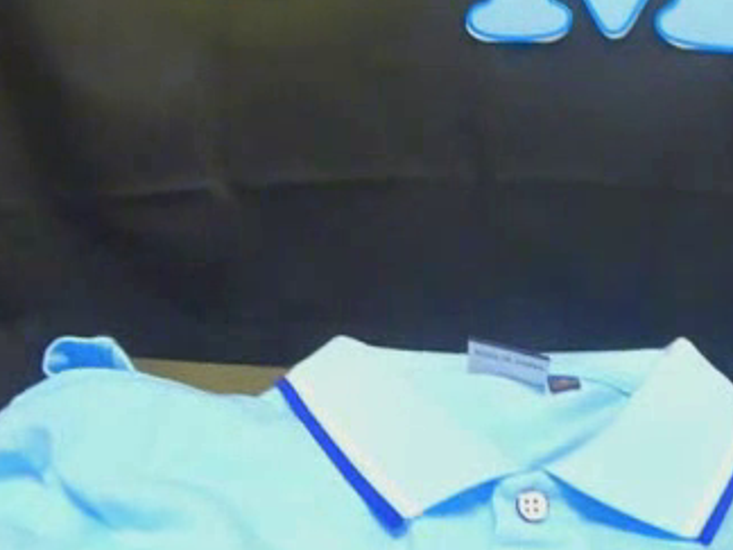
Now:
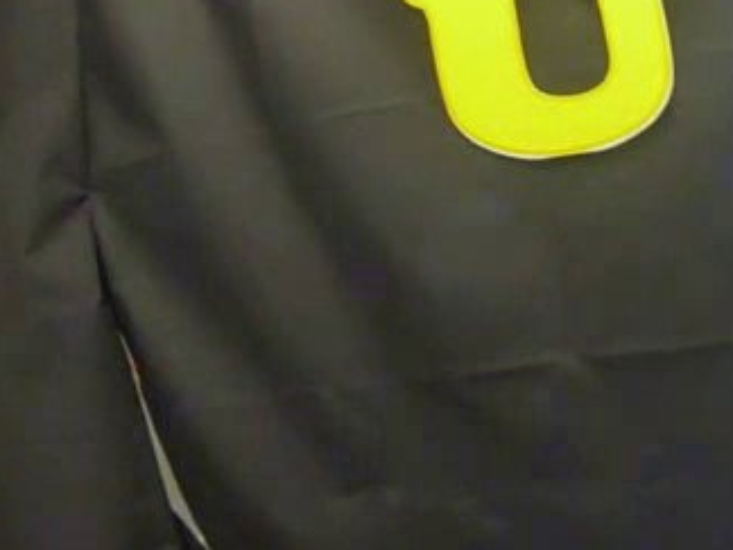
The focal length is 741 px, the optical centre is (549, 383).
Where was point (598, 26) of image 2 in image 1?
out of view
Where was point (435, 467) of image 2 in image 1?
[71, 305]
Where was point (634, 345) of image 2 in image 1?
[280, 180]
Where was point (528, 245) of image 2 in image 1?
[188, 72]
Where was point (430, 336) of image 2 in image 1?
[79, 163]
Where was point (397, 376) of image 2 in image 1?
[42, 206]
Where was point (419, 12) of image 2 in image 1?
out of view
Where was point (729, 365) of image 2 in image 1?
[376, 207]
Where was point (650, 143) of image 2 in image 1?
out of view
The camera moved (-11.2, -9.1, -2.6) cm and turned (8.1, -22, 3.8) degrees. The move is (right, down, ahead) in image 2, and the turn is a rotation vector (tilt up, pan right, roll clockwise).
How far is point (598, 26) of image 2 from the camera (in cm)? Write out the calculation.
Match in image 1: out of view, so can't triangulate
Depth by eye ≈ 81.9 cm
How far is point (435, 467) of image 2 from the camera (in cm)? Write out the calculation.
Match in image 1: (71, 305)
Lens distortion: too large to triangulate
Depth by eye ≈ 102.3 cm
